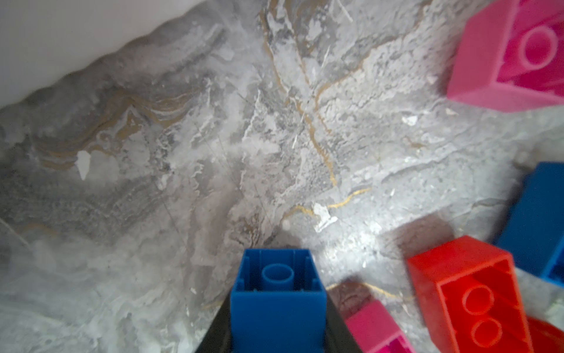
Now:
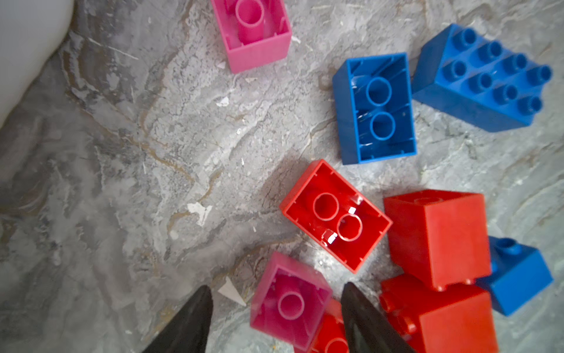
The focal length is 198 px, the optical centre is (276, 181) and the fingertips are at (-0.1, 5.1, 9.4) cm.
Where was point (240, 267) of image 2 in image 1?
[330, 291]
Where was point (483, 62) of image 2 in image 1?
out of view
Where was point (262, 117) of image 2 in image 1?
[438, 159]
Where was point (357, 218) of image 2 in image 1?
[498, 328]
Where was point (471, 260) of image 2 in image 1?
out of view
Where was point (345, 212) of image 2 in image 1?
[491, 316]
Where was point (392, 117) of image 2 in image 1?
out of view
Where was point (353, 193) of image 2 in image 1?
[514, 303]
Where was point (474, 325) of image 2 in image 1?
out of view
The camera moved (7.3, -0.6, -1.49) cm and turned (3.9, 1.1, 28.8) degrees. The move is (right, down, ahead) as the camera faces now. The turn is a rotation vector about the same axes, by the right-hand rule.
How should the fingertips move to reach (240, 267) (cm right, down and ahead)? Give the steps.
Match in image 1: (330, 291)
Lens distortion: small
Corrected for the turn = (330, 291) rotated by (-3.9, -1.1, -28.8) degrees = (379, 267)
Disparity in x = 379 - 240 = 139 px
Pixels from centre = 379 - 276 = 103 px
Depth = (focal length * move right - pixels from centre * move ahead) / disparity = (198 * 7.3 - 103 * (-1.49)) / 139 = (1445.4 - (-153.47)) / 139 = 1598.87 / 139 = 11.5 cm
Right of the camera: about -2.1 cm
Down from the camera: about 4.6 cm
From the fingertips = (right, down, depth) - fingertips = (-2.1, 4.6, 11.5) - (-0.1, 5.1, 9.4) = (-2.0, -0.5, 2.1) cm
Between the fingers? no
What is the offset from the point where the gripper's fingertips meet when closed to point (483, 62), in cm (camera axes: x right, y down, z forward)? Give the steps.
Match in image 1: out of view, so can't triangulate
Depth: about 10.6 cm
Right of the camera: about 11.1 cm
Down from the camera: about -6.0 cm
From the fingertips = (right, down, depth) - fingertips = (11.1, -6.0, 10.6) - (-0.1, 5.1, 9.4) = (11.2, -11.1, 1.2) cm
Between the fingers? no
